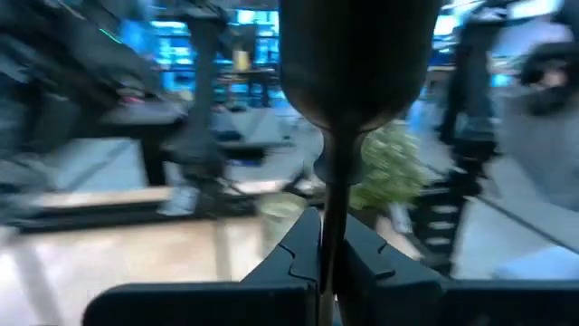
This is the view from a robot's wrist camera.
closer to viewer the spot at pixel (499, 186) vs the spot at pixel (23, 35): The spot at pixel (23, 35).
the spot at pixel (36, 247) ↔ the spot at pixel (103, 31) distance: 45.2 cm.
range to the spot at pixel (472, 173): 61.2 cm.
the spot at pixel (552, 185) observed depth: 52.6 cm.
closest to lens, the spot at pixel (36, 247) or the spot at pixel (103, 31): The spot at pixel (103, 31).
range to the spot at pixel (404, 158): 43.6 cm.
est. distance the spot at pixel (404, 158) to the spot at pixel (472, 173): 27.7 cm.
